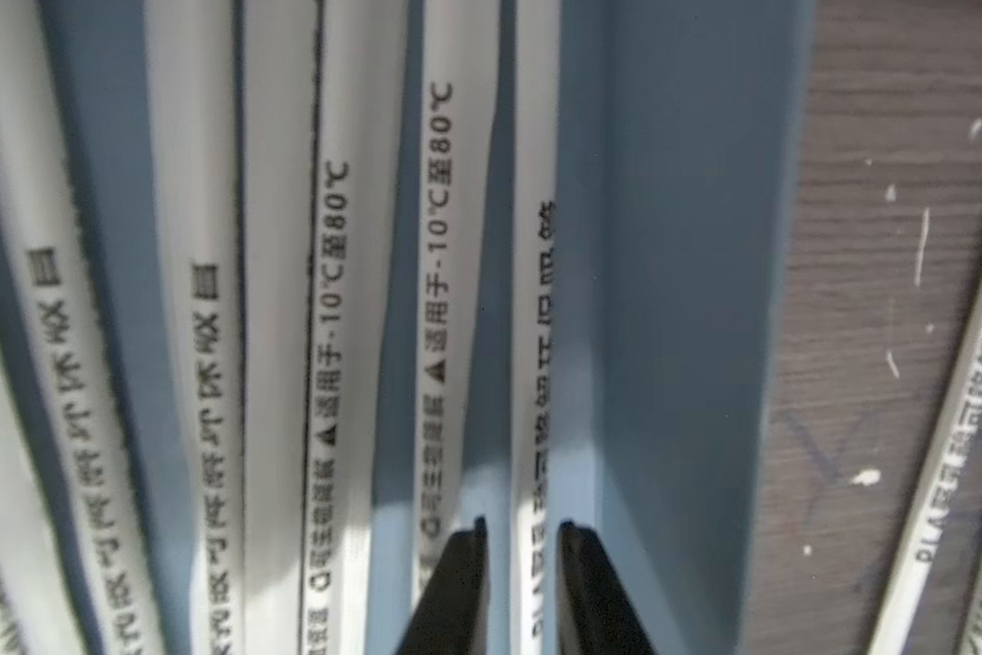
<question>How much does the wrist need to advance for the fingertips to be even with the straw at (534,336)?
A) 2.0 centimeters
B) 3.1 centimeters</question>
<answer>A) 2.0 centimeters</answer>
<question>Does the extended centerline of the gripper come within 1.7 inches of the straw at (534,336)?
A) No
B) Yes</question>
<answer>B) Yes</answer>
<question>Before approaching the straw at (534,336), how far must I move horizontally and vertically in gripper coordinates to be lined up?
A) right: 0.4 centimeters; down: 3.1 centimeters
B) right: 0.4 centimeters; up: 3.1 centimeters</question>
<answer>B) right: 0.4 centimeters; up: 3.1 centimeters</answer>
